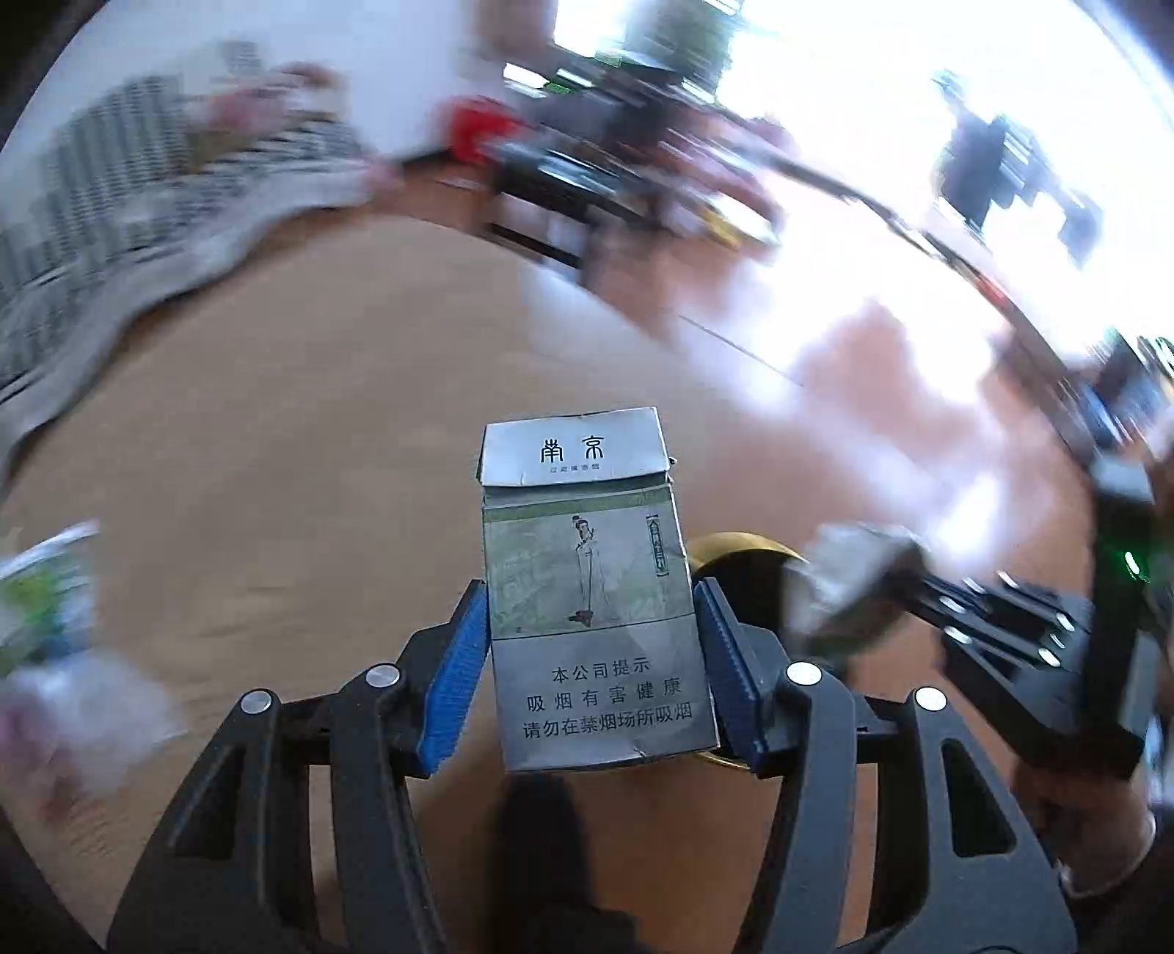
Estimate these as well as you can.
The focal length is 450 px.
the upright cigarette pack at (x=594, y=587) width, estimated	5.1 centimetres
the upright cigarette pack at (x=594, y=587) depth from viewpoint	11.0 centimetres
